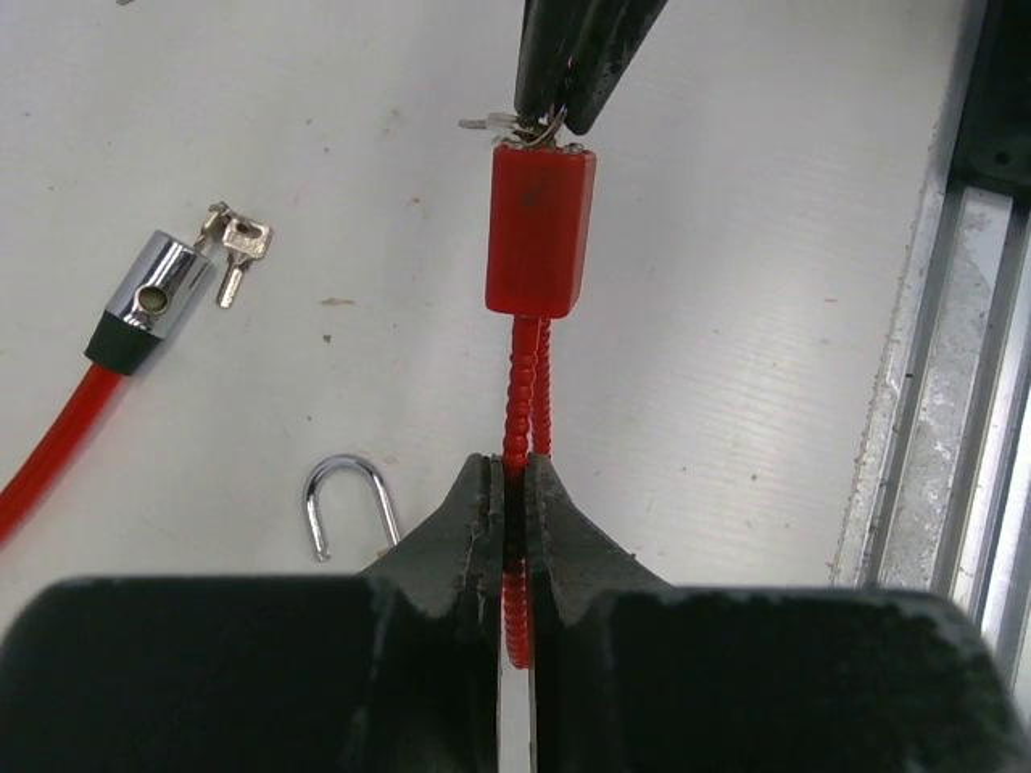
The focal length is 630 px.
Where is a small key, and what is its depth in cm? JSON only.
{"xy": [245, 237], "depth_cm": 27.7}
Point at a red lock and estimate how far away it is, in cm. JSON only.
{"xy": [542, 189], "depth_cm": 11.4}
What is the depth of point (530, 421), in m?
0.13
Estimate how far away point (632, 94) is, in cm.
28.4
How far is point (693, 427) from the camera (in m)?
0.27
